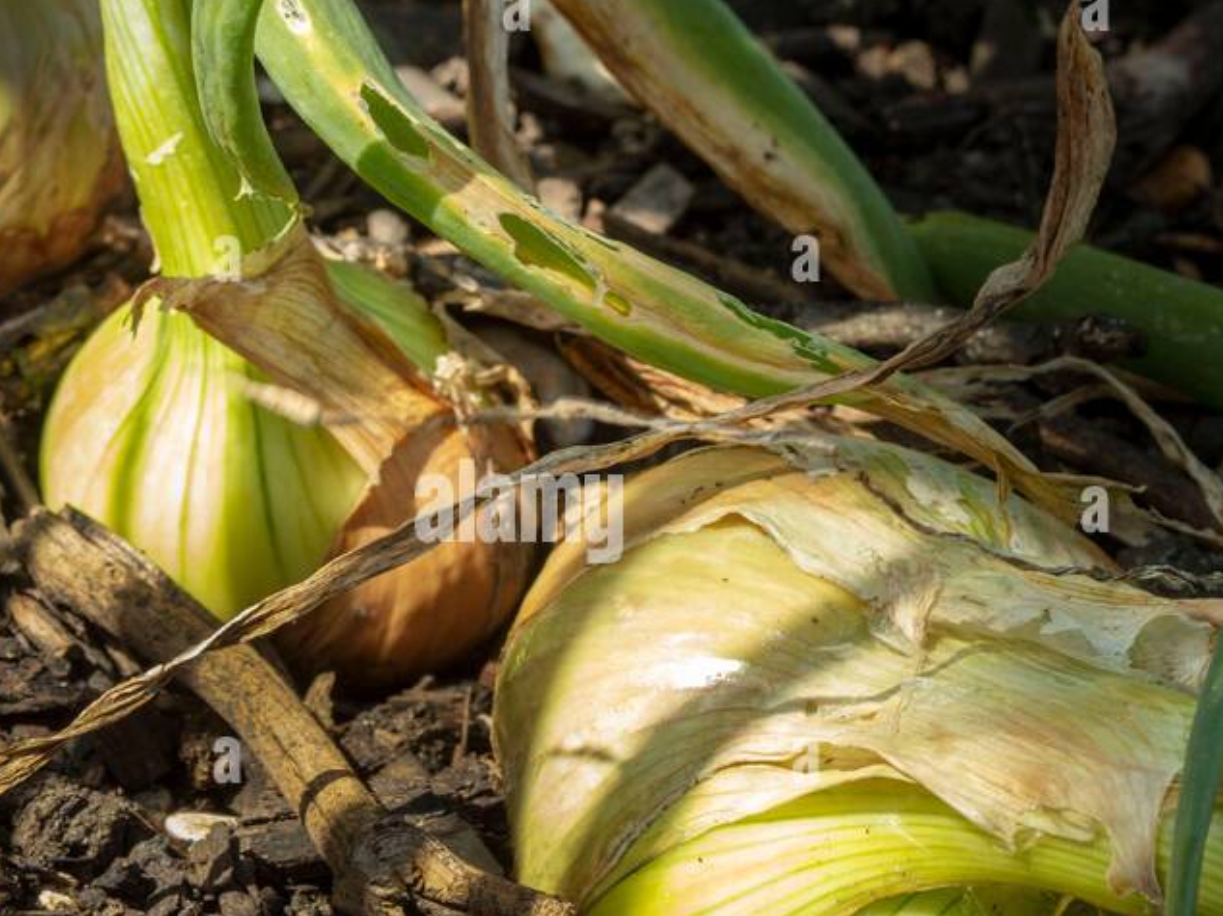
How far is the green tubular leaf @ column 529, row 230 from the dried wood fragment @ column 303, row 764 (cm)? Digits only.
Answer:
7.7
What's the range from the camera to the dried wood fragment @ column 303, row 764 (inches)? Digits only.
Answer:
18.6
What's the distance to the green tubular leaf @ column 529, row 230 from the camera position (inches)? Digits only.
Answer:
18.1
